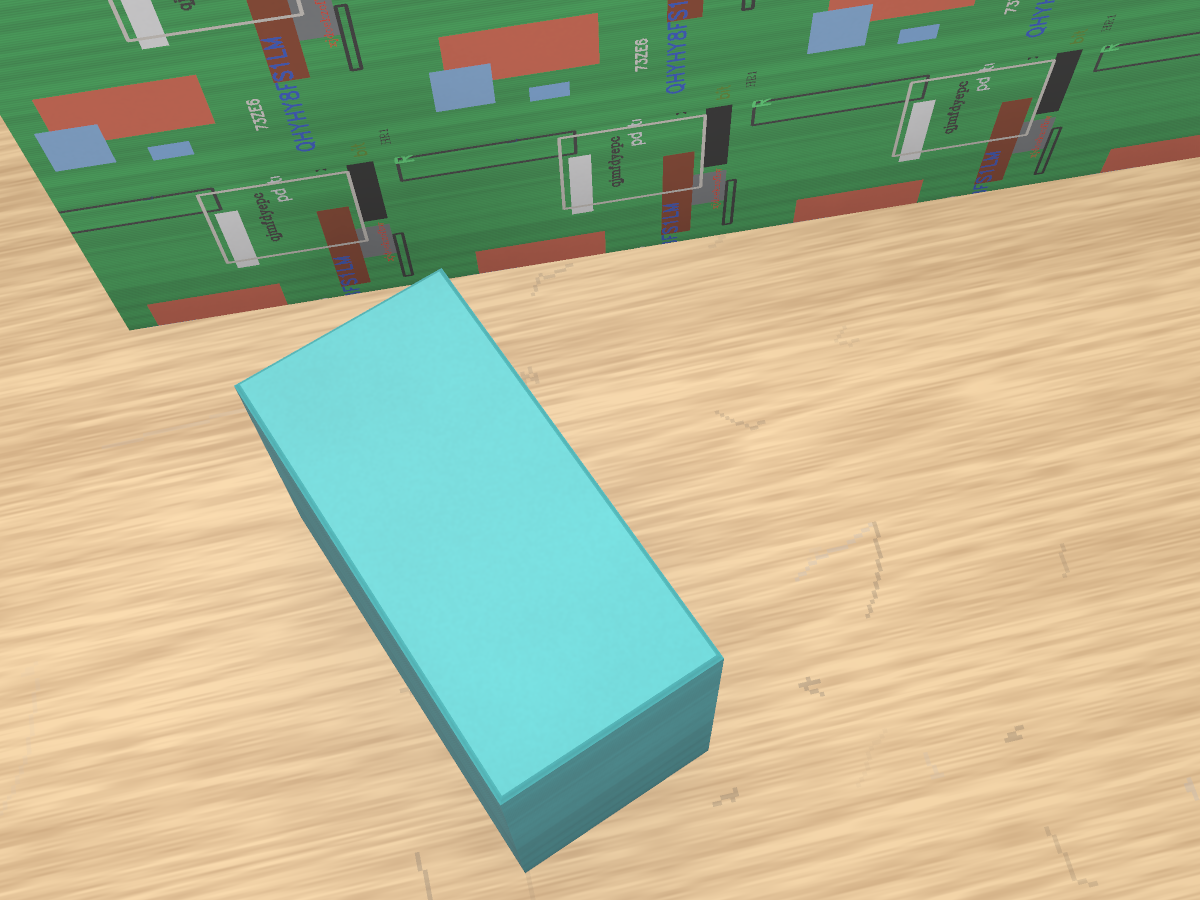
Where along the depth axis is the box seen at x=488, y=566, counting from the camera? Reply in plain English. The range from the camera to the box seen at x=488, y=566 is 0.222 metres.
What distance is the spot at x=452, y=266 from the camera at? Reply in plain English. The spot at x=452, y=266 has a depth from the camera of 0.299 metres.
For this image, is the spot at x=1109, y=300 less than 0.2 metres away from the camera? No.
